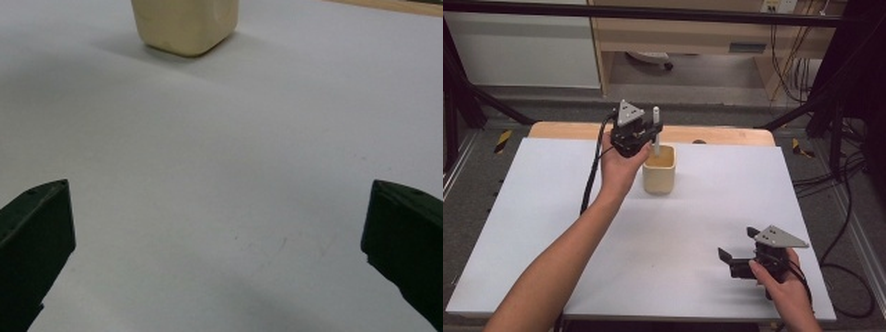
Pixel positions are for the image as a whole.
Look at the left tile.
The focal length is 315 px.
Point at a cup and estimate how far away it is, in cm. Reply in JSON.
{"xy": [187, 23], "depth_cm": 26.2}
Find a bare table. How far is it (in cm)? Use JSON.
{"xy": [208, 142], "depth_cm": 21.1}
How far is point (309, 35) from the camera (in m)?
0.306
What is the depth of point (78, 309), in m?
0.140
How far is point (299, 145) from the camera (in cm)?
20.1
